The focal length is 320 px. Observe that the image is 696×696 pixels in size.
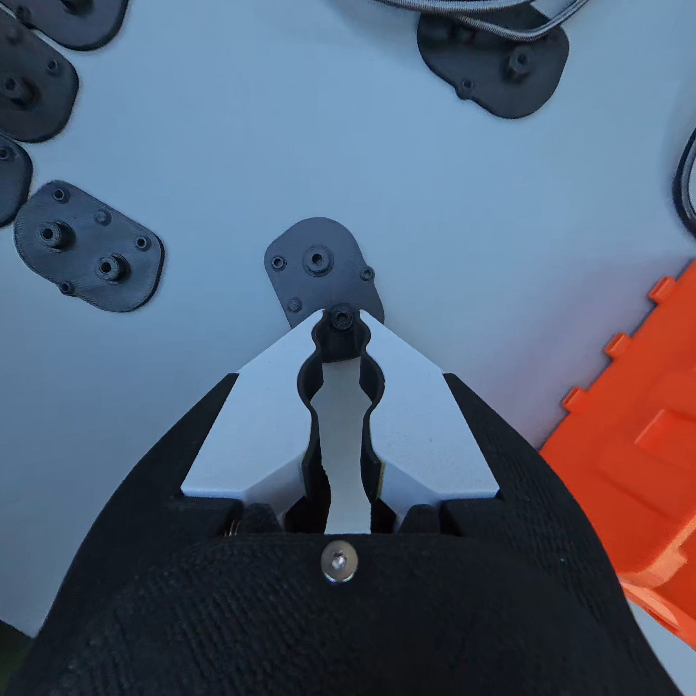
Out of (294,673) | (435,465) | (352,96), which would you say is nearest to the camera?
(294,673)

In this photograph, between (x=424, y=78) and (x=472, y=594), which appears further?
(x=424, y=78)

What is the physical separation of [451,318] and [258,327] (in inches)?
3.87

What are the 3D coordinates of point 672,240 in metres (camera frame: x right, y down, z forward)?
(0.162, -0.054, 0.160)

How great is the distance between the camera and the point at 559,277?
16.1 cm

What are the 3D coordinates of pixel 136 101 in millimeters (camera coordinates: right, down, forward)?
(-101, -117, 146)

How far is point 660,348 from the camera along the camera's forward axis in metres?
0.141

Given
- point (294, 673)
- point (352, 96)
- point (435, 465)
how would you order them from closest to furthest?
point (294, 673) < point (435, 465) < point (352, 96)

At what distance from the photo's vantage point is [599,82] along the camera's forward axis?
15.1 cm

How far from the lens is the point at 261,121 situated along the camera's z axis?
0.149m

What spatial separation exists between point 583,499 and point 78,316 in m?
0.242

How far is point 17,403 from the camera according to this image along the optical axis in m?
0.160

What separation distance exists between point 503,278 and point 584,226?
4.7 cm

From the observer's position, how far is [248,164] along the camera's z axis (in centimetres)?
15.1

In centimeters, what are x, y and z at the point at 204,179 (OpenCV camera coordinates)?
(-7.0, -8.2, 15.1)

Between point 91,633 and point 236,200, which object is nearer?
point 91,633

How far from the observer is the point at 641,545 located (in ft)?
0.329

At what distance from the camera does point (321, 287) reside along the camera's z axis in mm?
155

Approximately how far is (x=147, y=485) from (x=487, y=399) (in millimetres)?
153

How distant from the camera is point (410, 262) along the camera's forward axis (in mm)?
158

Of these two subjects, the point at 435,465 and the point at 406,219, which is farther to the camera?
the point at 406,219

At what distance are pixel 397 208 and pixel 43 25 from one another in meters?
0.182
